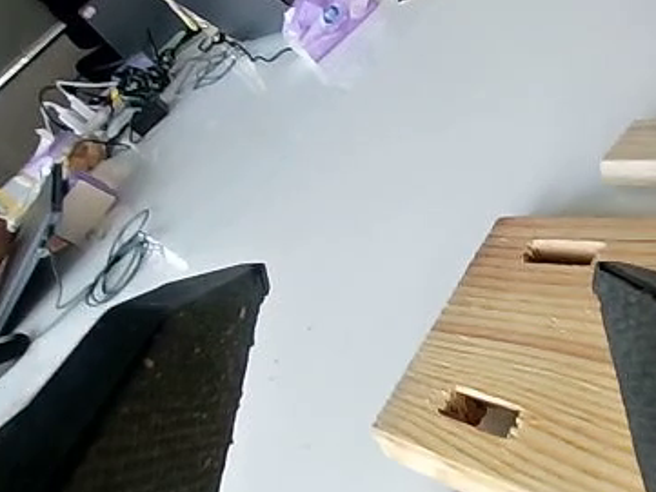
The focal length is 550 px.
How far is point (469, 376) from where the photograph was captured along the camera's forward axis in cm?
23.0

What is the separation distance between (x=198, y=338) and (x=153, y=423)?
0.014 m

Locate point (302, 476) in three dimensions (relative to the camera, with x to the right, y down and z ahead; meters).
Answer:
(-0.013, 0.125, 0.307)

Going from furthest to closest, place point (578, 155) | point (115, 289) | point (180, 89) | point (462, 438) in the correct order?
point (180, 89) → point (115, 289) → point (578, 155) → point (462, 438)

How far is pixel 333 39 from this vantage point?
734 millimetres

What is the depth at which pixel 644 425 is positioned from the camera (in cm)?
7.4

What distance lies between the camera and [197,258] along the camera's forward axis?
0.587 m

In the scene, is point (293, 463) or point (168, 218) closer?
point (293, 463)

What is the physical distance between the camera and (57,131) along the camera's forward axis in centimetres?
142.2

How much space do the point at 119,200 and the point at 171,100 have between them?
1.084 ft

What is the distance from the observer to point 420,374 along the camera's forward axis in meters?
0.250

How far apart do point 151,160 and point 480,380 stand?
2.766ft

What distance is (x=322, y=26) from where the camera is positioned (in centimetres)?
72.5

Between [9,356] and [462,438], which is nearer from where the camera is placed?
[462,438]

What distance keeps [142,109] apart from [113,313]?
3.800 ft

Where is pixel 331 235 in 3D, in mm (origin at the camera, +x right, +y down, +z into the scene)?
(4, -9, 443)

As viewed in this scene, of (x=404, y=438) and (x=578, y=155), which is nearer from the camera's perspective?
(x=404, y=438)

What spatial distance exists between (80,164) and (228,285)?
1205mm

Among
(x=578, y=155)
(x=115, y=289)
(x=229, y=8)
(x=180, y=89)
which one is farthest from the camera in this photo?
(x=180, y=89)

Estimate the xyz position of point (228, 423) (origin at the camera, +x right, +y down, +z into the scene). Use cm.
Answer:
(-1.5, 2.7, 8.9)

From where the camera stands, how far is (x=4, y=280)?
89.3cm

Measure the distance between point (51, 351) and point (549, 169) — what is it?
0.598 m

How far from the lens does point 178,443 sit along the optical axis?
0.073m
